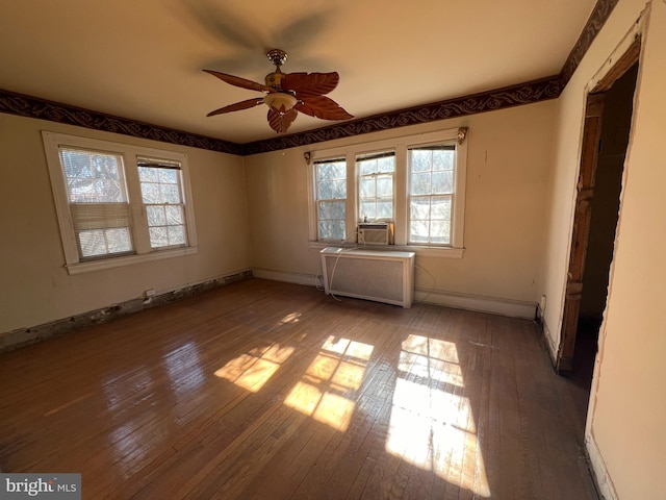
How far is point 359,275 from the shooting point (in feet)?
12.3

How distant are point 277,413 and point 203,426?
464 mm

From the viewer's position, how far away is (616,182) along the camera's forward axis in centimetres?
261

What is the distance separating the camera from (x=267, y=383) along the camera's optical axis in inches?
82.0

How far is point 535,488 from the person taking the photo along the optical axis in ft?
4.14

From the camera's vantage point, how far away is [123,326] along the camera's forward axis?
3.22 m

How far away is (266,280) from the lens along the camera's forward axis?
5090mm

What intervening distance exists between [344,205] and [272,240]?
169 cm

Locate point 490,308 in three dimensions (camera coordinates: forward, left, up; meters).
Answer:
(3.24, -1.94, -0.72)

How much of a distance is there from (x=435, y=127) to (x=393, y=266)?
1.79 m

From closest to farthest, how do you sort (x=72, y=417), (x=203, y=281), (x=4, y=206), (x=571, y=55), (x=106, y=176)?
(x=72, y=417) < (x=571, y=55) < (x=4, y=206) < (x=106, y=176) < (x=203, y=281)

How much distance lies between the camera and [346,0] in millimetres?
1548

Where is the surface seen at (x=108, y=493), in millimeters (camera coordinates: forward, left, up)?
(1292, 1099, -1191)

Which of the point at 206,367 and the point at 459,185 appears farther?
the point at 459,185

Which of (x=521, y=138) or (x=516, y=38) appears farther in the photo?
(x=521, y=138)

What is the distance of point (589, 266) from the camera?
280cm

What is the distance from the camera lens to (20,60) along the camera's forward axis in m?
2.06

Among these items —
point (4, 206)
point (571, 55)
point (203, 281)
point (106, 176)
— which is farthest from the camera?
point (203, 281)

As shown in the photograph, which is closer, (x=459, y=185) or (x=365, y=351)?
(x=365, y=351)

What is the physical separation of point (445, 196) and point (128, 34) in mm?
3337

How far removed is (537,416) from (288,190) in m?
4.14

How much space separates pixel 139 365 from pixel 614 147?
16.1 feet

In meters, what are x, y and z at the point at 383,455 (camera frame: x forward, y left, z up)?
(1.45, -0.28, -1.13)
